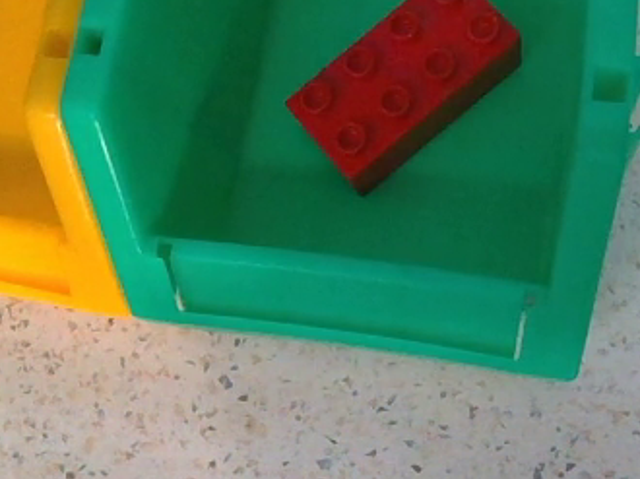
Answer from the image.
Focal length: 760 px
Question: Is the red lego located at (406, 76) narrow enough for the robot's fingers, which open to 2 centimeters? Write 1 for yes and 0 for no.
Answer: 0

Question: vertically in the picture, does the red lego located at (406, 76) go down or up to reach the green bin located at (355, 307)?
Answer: down

